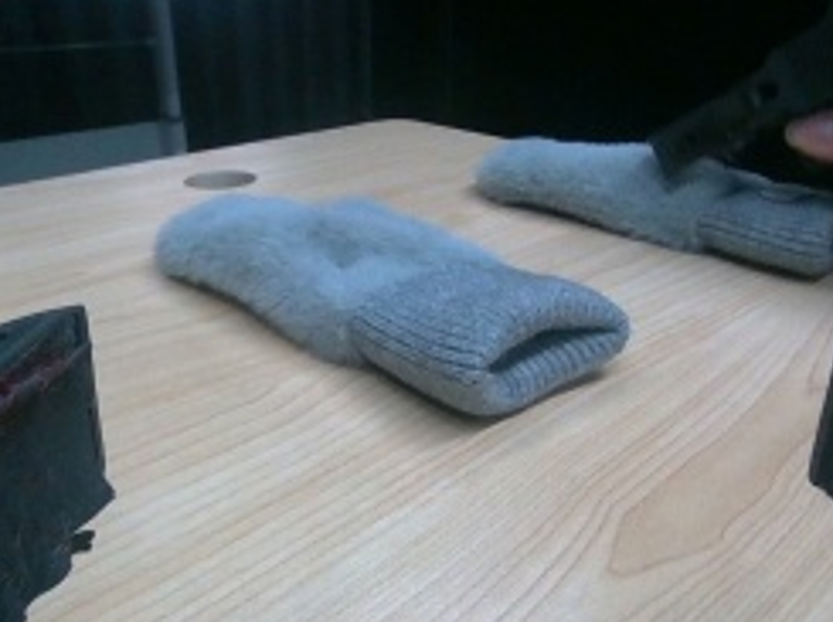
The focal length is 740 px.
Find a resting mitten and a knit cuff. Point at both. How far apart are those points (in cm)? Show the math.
Resting mitten: at (389, 297), depth ≈ 26.2 cm
Knit cuff: at (484, 334), depth ≈ 23.6 cm
Offset across the image ≈ 3.3 cm
Depth offset = 26.2 - 23.6 = 2.6 cm
Total distance = sqrt(offset across the image^2 + depth offset^2) = sqrt(3.3^2 + 2.6^2) = 4.2 cm
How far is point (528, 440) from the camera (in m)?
0.234
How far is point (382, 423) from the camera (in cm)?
24.2
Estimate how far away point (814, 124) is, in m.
0.322
